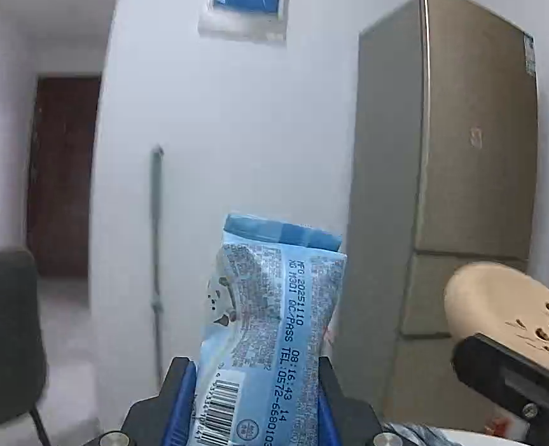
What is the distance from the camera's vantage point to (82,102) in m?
3.504

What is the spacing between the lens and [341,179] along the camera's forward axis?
4.906 feet

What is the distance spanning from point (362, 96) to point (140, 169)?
2.815ft

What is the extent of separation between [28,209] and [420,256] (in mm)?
3807

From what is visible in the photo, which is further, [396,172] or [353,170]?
[353,170]

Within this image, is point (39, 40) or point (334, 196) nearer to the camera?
point (334, 196)

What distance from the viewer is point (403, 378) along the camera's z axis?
3.557ft

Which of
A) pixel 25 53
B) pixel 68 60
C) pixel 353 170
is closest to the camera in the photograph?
pixel 353 170

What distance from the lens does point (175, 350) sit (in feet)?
4.534

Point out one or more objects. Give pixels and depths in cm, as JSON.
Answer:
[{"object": "tall fridge", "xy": [460, 193], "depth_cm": 105.5}, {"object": "mop handle", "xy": [155, 251], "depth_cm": 132.2}, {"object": "light blue snack packet", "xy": [266, 346], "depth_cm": 10.7}, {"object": "disc", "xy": [521, 320], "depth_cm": 14.2}]

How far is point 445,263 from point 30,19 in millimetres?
3512

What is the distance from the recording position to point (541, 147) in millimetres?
1358

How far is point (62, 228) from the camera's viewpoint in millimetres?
3560

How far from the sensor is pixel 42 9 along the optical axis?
95.20 inches

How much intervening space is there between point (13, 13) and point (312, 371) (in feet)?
11.751

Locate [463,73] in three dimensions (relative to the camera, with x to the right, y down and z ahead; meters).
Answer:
(0.568, -0.460, 1.020)

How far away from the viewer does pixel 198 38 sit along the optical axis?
4.273 ft

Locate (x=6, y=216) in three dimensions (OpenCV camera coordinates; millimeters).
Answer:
(-2439, -130, 2970)
